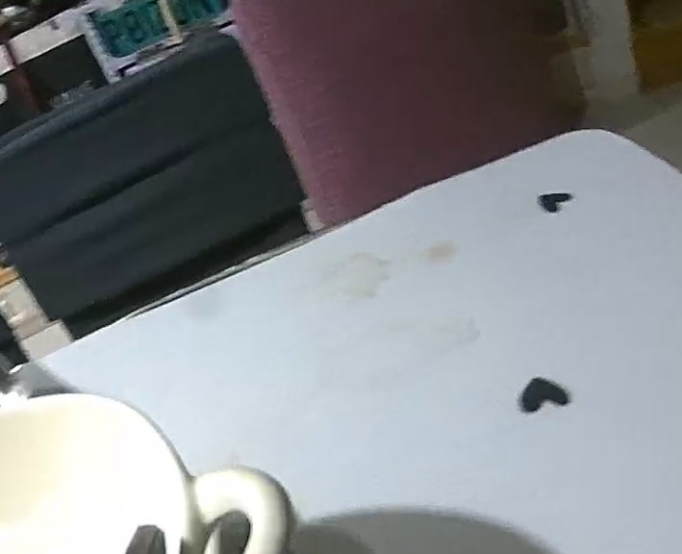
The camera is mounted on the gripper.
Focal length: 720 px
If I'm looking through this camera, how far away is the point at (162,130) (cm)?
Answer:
86.5 cm
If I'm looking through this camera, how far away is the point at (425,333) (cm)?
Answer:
43.6 cm
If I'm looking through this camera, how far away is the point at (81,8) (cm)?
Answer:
174.1 cm
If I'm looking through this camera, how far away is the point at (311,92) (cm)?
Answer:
173.4 cm
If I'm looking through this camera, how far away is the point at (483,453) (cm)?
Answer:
34.8 cm
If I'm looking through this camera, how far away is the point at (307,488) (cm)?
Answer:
36.2 cm
